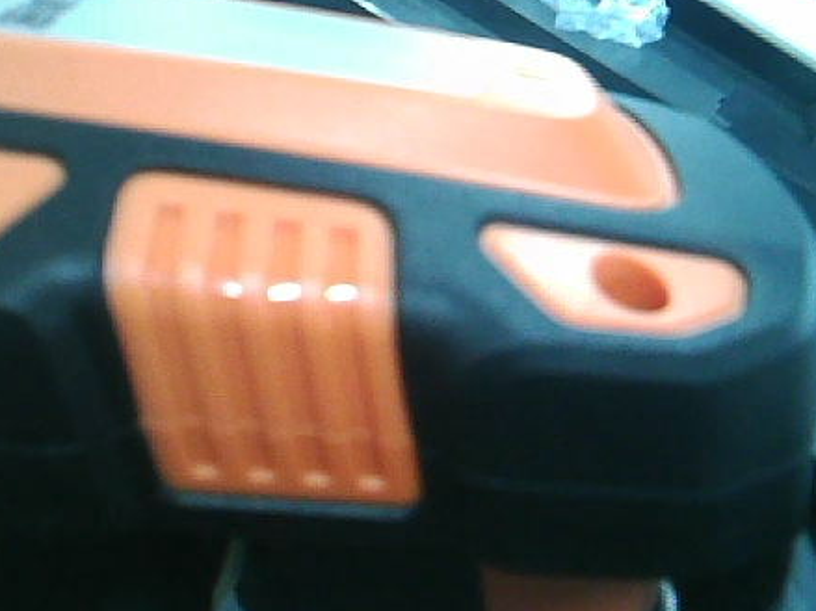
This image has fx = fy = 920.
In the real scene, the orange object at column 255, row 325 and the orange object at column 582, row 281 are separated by 0.02m, point to point.
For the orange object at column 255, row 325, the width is 0.02m.
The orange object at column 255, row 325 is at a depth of 0.06m.
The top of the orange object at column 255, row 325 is 0.37m above the table.
